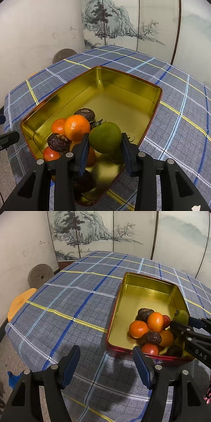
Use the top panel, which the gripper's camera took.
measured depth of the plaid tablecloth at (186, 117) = 7.4 in
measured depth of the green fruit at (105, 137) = 3.8 in
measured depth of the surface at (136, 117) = 7.7 in
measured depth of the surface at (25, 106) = 9.1 in
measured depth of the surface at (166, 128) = 6.9 in
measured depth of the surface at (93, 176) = 4.8 in
